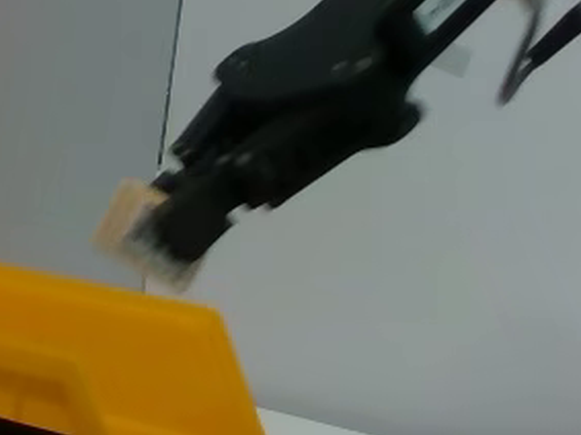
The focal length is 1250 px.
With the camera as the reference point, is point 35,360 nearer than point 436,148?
Yes

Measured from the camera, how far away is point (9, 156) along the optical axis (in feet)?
2.347

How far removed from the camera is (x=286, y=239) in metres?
0.885

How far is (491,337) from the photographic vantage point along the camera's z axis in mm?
857

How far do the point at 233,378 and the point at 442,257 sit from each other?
32.0cm

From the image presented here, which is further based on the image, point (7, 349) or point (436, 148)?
point (436, 148)

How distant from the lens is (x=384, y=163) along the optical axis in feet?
2.839

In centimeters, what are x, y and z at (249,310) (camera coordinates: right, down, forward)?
(-2.9, 6.7, 89.6)

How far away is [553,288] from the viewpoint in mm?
845

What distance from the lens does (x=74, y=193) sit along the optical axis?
79.6 cm

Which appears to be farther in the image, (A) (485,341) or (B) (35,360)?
(A) (485,341)

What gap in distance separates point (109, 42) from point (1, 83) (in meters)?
0.125

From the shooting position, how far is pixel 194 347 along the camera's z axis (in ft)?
1.876

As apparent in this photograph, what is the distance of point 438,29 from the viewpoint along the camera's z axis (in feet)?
1.469

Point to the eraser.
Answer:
[136, 236]

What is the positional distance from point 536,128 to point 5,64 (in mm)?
354

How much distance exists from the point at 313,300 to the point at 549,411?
0.566 ft

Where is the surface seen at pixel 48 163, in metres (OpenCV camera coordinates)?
(-0.149, -0.033, 0.759)
